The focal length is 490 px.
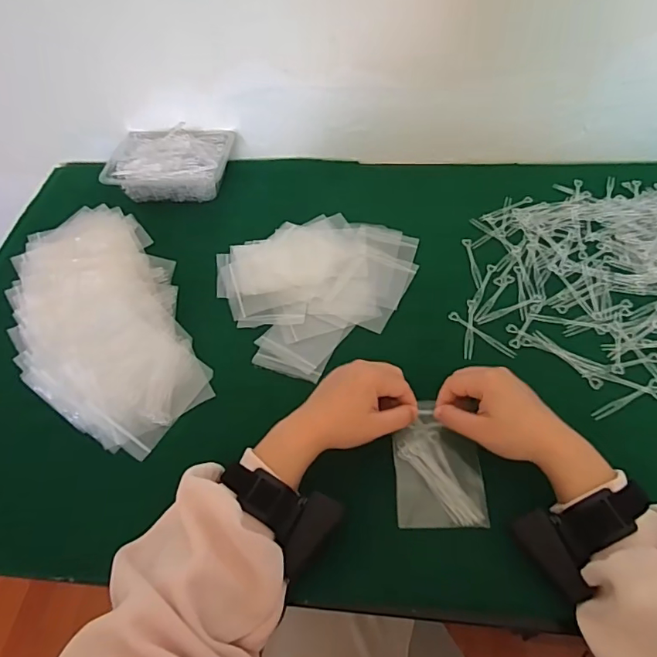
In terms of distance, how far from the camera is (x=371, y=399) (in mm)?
447

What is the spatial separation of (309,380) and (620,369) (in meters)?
0.328

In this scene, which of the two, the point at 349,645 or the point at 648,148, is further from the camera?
the point at 648,148

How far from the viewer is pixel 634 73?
0.664 metres

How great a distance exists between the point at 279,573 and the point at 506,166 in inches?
25.11

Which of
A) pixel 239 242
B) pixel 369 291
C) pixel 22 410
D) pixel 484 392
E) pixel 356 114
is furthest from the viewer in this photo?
pixel 356 114

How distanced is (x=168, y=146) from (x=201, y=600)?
616 millimetres

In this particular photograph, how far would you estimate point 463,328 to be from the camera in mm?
563

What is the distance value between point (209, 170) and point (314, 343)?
31.3 centimetres

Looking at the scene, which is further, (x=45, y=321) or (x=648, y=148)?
(x=648, y=148)

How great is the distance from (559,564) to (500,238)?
1.316ft

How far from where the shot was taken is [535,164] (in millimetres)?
734

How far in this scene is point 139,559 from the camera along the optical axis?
39.5cm

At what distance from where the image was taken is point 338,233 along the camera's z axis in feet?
2.126

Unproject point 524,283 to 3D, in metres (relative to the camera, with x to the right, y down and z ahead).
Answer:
(0.238, -0.055, 0.599)

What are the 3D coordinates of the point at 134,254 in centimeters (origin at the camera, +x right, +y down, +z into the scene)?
(-24.2, -9.2, 61.6)

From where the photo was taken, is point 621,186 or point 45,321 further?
point 621,186

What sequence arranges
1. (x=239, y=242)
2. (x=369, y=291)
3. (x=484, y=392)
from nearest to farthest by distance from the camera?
(x=484, y=392) → (x=369, y=291) → (x=239, y=242)

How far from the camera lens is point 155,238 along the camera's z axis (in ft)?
2.261

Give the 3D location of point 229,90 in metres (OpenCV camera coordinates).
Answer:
(-0.149, -0.359, 0.744)

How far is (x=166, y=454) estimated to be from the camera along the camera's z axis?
500mm

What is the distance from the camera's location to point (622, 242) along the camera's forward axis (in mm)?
619

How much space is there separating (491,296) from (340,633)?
417 millimetres
